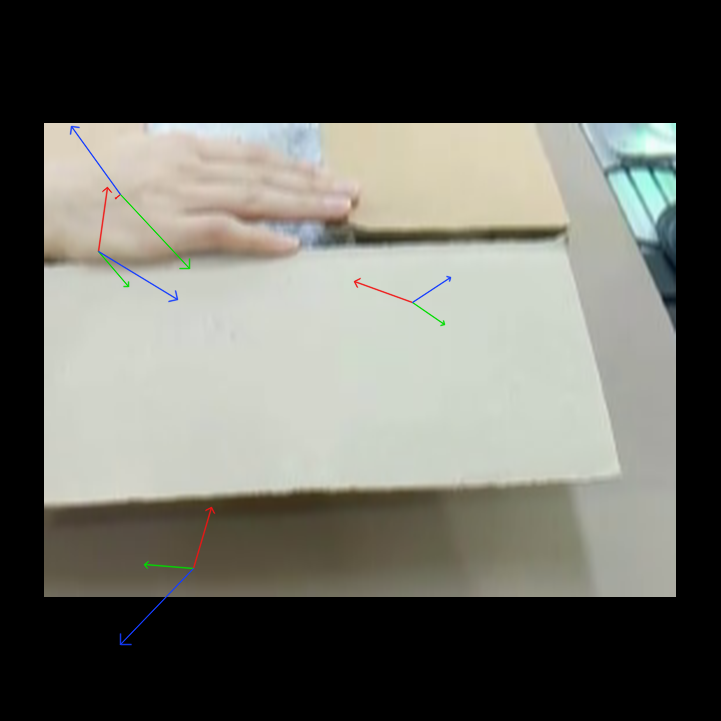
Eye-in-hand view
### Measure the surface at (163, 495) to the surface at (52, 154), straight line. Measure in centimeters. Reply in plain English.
As the crow flies, the surface at (163, 495) to the surface at (52, 154) is 24.4 centimeters.

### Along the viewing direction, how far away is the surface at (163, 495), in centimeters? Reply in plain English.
As far as I can tell, the surface at (163, 495) is 32.6 centimeters from the camera.

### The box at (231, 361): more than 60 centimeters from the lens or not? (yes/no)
No.

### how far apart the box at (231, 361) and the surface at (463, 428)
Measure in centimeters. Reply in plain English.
The straight-line distance between the box at (231, 361) and the surface at (463, 428) is 10.3 centimeters.

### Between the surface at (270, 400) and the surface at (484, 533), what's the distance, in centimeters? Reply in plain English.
A string stretched from the surface at (270, 400) to the surface at (484, 533) would measure 13.7 centimeters.

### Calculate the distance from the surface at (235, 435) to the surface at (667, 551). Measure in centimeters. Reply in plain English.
Measured point to point, the surface at (235, 435) and the surface at (667, 551) are 23.1 centimeters apart.

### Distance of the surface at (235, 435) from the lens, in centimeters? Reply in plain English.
Looking through the camera, the surface at (235, 435) is about 34.0 centimeters away.

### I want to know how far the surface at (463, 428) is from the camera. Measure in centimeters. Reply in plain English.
Seen from the camera, the surface at (463, 428) lies at a depth of 34.7 centimeters.

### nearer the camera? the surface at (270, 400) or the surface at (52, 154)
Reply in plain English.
Between the surface at (270, 400) and the surface at (52, 154), the one closer to the camera is the surface at (270, 400).

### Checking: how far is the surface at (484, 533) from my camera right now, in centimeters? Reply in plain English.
In camera coordinates, the surface at (484, 533) has a depth of 41.1 centimeters.

